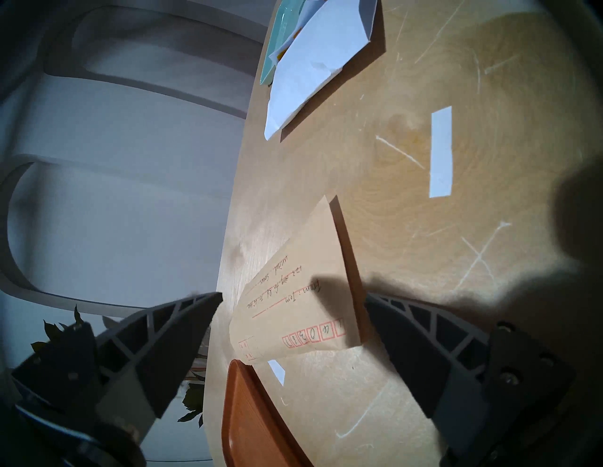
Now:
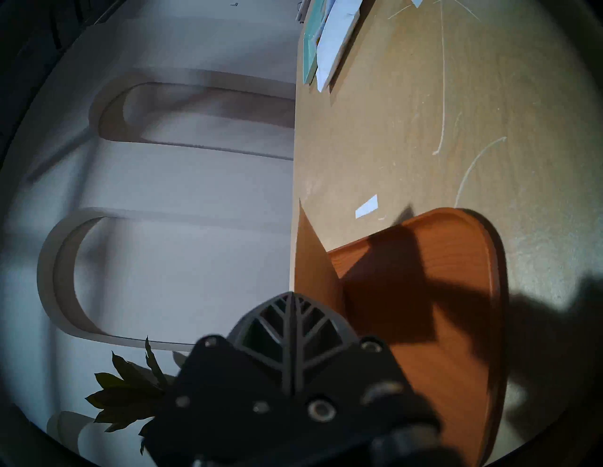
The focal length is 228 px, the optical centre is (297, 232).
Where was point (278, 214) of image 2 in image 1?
[224, 180]
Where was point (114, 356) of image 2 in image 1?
[46, 324]
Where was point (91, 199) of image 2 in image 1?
[27, 144]
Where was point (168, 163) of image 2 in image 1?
[105, 104]
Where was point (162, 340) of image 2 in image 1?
[93, 299]
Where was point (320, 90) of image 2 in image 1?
[268, 137]
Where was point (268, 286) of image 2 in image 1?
[206, 252]
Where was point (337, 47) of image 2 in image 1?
[292, 99]
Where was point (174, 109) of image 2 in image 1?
[125, 37]
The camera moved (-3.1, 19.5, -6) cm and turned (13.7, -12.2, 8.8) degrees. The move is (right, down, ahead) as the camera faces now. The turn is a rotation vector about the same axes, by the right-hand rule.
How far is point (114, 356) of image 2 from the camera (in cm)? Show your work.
Same point in image 1: (46, 324)
Lens distortion: too large to triangulate
Depth ≈ 87.0 cm
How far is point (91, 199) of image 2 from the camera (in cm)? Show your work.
Same point in image 1: (27, 144)
Lens distortion: too large to triangulate
Depth ≈ 126.8 cm
